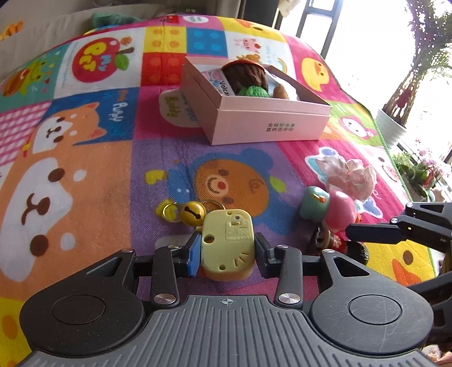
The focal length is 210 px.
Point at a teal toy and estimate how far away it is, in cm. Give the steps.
Position in the image: (313, 203)
Edge pixels: (309, 220), (319, 187)
Size in the image = sqrt((319 - 309)^2 + (220 - 187)^2) = 34 px
True size: about 3.4 cm
Distance = focal length * true size / size in the image = 210 * 3.4 / 34 = 21.0 cm
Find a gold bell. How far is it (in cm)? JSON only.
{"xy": [193, 212], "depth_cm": 16.5}
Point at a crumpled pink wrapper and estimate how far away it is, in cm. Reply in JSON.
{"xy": [350, 175], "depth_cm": 22.6}
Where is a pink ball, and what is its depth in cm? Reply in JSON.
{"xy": [340, 210], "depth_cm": 18.6}
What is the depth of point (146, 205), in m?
0.183
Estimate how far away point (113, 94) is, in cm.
32.2
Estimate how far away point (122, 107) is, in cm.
29.5
